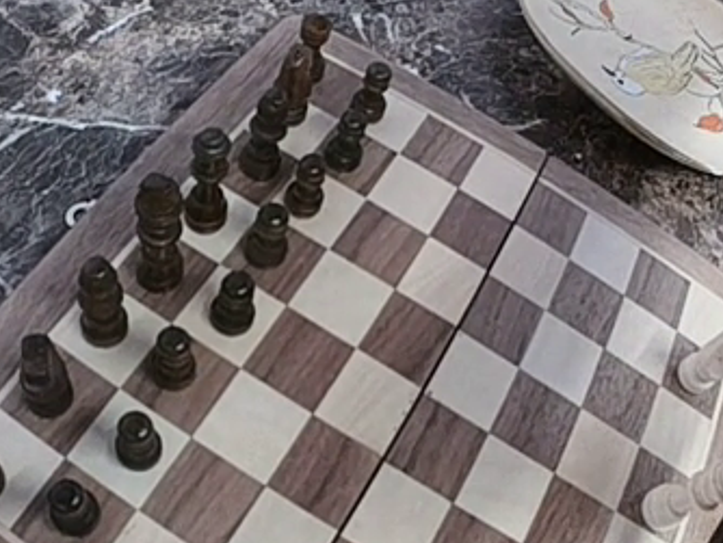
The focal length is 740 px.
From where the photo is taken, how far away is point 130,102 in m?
0.33

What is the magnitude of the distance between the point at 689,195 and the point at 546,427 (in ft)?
0.65

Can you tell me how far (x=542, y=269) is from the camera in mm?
308

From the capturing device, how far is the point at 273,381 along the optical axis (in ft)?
0.84

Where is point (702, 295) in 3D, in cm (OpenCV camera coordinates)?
(16.0, 1.0, 32.5)

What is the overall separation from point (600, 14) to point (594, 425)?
28.8 cm

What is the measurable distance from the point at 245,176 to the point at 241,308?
70mm

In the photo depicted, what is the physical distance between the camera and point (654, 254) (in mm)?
329

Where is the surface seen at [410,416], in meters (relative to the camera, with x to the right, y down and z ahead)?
(0.018, 0.051, 0.260)

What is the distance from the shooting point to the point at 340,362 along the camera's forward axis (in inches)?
10.43

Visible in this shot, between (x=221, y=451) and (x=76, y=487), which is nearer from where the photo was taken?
(x=76, y=487)

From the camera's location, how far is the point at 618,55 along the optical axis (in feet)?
1.40

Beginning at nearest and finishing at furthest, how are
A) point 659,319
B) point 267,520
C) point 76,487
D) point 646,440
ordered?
point 76,487, point 267,520, point 646,440, point 659,319

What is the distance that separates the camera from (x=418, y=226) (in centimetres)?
30.3

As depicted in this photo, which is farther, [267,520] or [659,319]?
[659,319]

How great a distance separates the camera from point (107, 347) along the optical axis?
0.809 ft

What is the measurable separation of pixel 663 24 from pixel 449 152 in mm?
242

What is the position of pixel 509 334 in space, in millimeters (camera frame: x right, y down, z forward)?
(58, 24, 287)

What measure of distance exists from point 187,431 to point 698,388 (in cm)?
20.9

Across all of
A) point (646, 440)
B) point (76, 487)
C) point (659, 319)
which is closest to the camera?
point (76, 487)

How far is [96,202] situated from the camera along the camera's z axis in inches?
10.86

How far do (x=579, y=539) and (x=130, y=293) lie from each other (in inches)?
7.34

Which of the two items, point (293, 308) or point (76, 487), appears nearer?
point (76, 487)
